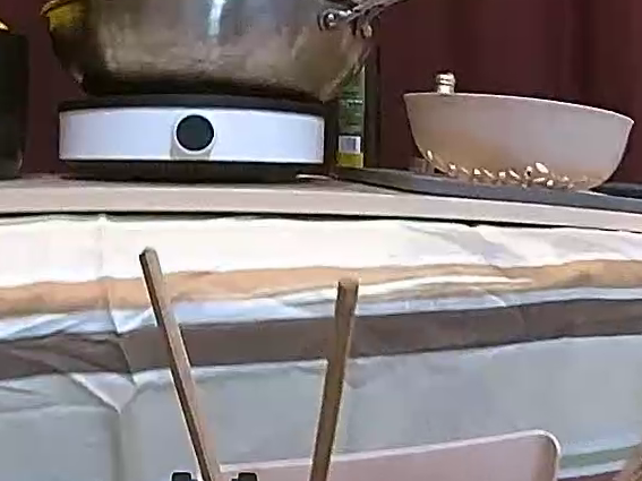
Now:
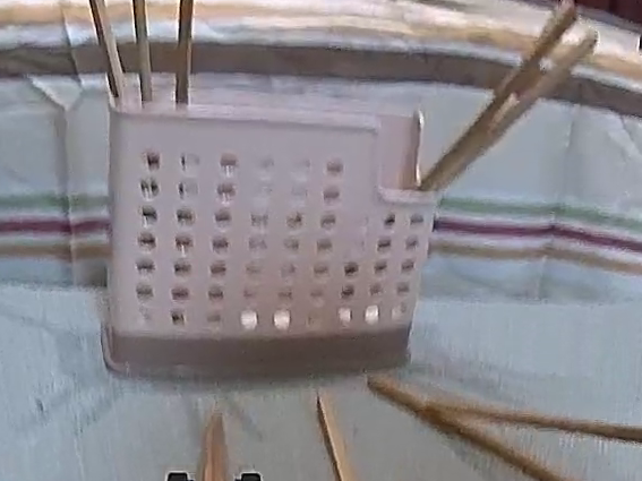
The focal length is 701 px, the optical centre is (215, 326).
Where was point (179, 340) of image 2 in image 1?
out of view
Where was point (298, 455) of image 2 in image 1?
out of view
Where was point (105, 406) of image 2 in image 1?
out of view
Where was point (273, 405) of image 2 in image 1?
out of view
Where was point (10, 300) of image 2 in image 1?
out of view
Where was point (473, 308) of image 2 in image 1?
out of view
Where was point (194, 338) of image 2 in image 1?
out of view
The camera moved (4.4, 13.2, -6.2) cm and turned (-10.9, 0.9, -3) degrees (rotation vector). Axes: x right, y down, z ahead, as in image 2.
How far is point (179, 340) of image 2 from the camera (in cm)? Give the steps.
Match in image 1: out of view, so can't triangulate
Depth ≈ 37.9 cm
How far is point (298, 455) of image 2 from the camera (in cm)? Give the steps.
Match in image 1: out of view, so can't triangulate
Depth ≈ 32.2 cm
